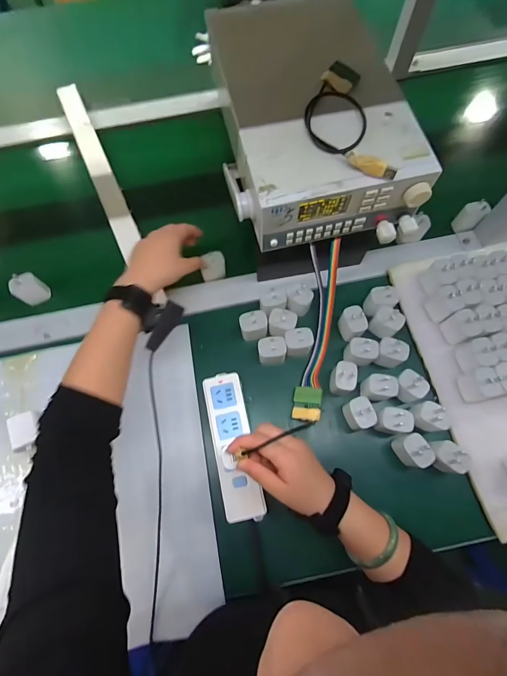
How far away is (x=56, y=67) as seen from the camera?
91.2 cm

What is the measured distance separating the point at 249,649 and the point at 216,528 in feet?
0.466

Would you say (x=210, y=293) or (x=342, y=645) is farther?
(x=210, y=293)

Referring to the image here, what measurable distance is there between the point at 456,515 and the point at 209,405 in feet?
1.199

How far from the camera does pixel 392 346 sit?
47.5cm

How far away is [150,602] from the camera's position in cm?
42.3

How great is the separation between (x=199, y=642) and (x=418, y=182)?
0.614m

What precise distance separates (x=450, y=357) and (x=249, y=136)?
1.398 feet

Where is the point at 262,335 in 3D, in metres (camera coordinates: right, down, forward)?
(0.015, -0.004, 0.534)

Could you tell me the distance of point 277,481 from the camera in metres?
0.380

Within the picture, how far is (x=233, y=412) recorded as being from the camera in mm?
474

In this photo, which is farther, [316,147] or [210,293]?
[210,293]

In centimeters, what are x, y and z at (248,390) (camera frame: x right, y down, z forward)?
(-0.7, 8.1, 52.1)

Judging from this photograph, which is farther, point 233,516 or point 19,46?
point 19,46

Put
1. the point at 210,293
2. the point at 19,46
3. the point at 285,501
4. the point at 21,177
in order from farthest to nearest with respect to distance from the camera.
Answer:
the point at 19,46
the point at 21,177
the point at 210,293
the point at 285,501

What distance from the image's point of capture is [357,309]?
1.620 ft

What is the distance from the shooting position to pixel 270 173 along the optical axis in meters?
0.387

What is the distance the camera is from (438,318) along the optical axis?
518 millimetres

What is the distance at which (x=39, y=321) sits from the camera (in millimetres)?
546

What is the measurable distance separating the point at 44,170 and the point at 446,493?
1047 millimetres

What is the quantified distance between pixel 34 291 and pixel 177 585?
1.605ft

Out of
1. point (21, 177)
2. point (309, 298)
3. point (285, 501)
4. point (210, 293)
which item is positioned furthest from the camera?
point (21, 177)

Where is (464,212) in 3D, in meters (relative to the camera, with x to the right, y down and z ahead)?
(0.358, -0.213, 0.572)
